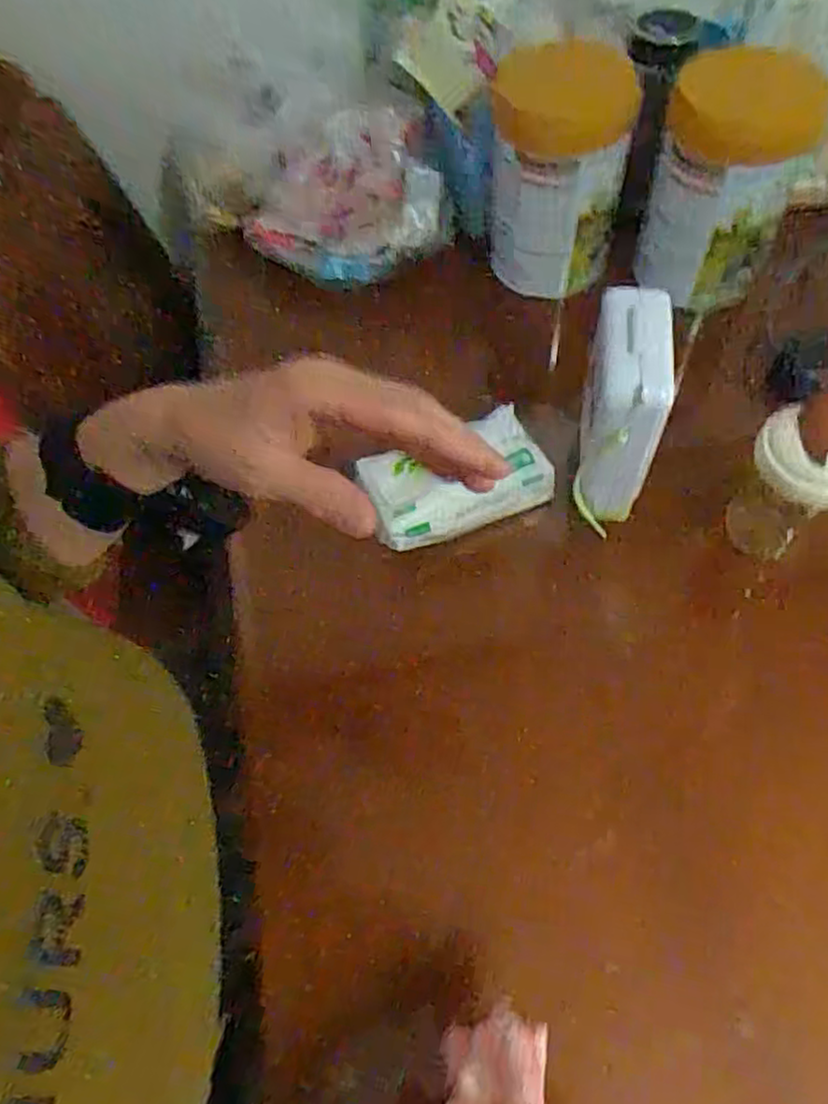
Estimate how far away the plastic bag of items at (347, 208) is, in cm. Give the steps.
Edge pixels: (243, 220), (452, 219)
Physical span ≈ 22.3 cm
Apparent span = √((452 − 243)² + (220 − 219)²) = 209 px
Focal length ≈ 710 px
Distance from the camera = focal length × physical span / apparent span = 710 × 22.3 / 209 = 75.8 cm
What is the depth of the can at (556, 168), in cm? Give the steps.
Edge pixels: (564, 37), (561, 301)
Physical span ≈ 26.7 cm
Apparent span = √((564 − 561)² + (301 − 37)²) = 264 px
Distance from the camera = focal length × physical span / apparent span = 710 × 26.7 / 264 = 71.8 cm
